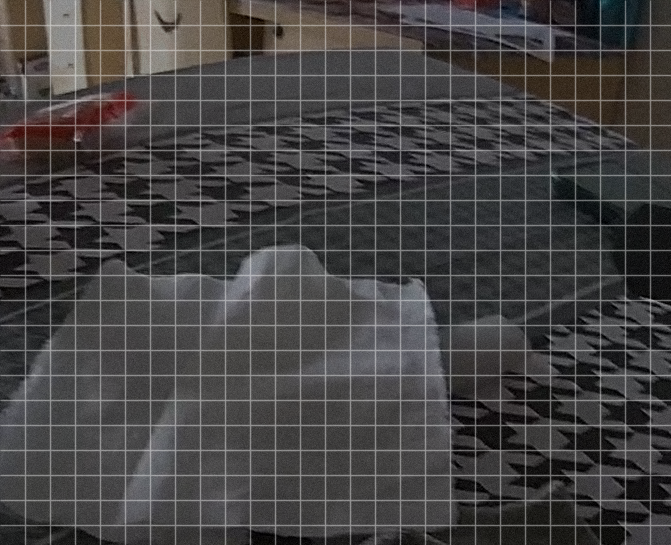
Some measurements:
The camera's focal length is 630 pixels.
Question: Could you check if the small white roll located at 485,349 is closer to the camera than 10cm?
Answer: no

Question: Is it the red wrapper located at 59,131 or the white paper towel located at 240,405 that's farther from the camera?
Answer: the red wrapper

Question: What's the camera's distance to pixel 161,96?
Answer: about 44.7cm

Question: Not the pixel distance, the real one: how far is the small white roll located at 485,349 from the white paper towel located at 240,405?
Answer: about 8.2cm

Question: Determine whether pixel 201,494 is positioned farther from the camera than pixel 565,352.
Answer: no

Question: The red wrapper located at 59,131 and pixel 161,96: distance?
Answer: about 13.0cm

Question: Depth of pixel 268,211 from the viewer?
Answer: about 28.8cm

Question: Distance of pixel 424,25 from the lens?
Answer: about 80.8cm

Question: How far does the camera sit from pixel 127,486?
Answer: about 14.8cm

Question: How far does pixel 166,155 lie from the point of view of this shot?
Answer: about 34.5cm

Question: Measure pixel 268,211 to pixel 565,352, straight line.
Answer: about 14.4cm

